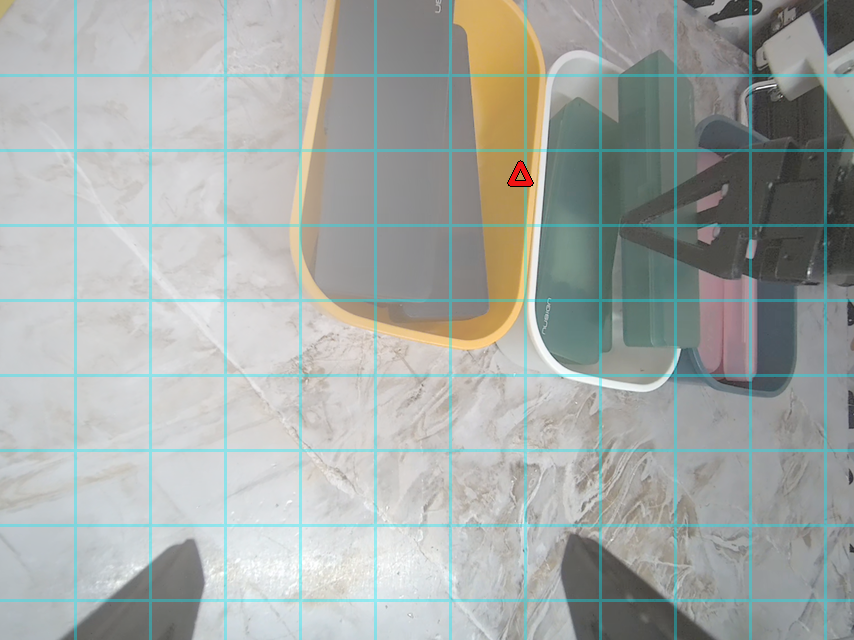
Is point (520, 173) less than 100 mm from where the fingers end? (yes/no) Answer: no
